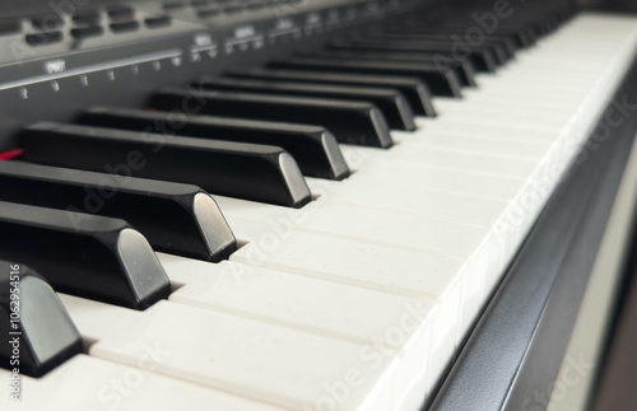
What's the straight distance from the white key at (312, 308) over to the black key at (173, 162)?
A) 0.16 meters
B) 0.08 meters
B)

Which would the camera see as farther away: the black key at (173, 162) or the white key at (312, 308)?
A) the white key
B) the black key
B)

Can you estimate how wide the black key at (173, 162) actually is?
0.01 meters

